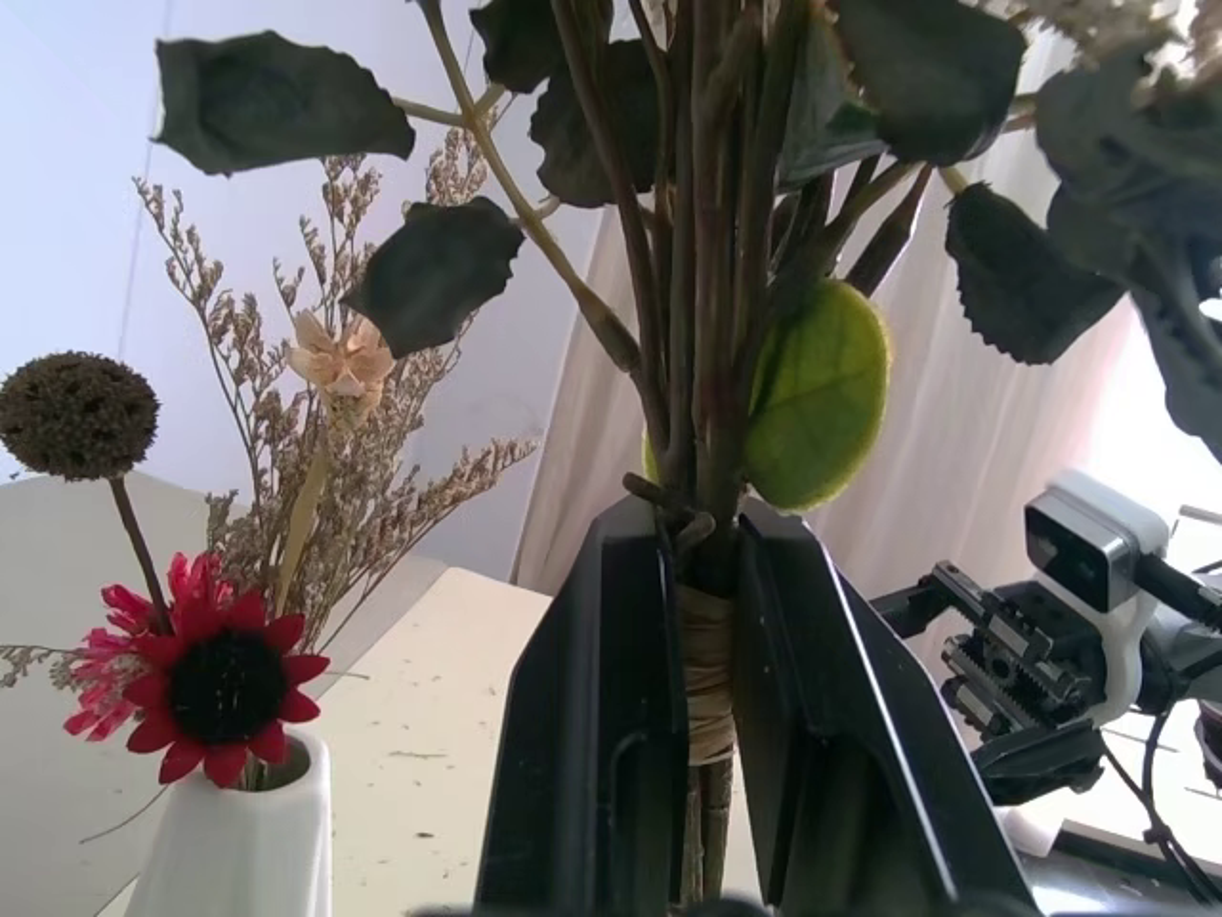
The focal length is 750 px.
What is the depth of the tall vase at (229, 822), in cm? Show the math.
True span ≈ 4.8 cm
Edge pixels: (161, 822), (329, 822)
Span in pixels = 329 − 161 = 168 px
Distance = focal length × true span / span in pixels = 750 × 4.8 / 168 = 21.4 cm
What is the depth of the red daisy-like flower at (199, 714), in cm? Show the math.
True span ≈ 4.5 cm
Edge pixels: (161, 768), (267, 621)
Span in pixels = √((267 − 161)² + (768 − 621)²) = 181 px
Distance = focal length × true span / span in pixels = 750 × 4.5 / 181 = 18.6 cm
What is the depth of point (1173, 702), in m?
0.303
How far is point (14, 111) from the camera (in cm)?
59.5
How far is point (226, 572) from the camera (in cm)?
20.3
